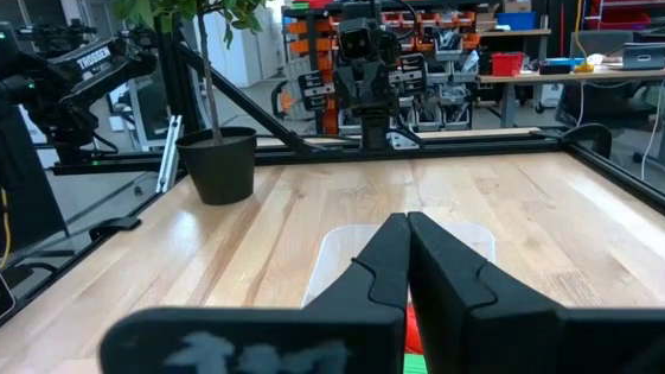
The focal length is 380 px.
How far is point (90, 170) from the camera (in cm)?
73.9
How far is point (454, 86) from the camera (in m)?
2.16
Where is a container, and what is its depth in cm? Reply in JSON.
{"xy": [520, 19], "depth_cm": 355.2}
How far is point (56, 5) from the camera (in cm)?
349.8
